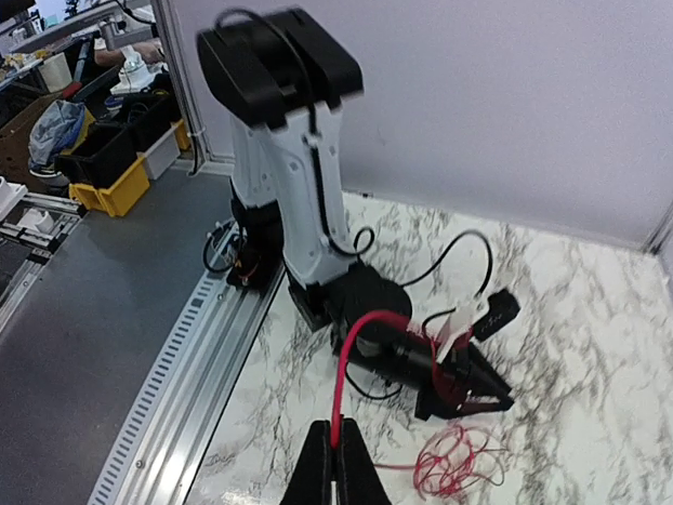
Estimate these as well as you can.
Query: Compute the depth of the spot at pixel 352,360 in camera coordinates. Tell me briefly.
Result: 0.375 m, roughly.
Query: distance the spot at pixel 55,151 and the spot at pixel 89,389
Tell me briefly.
Result: Best guess: 1.097 m.
Query: what is distance of the spot at pixel 89,389 to the camera
Tell me briefly.
Result: Looks like 0.443 m.
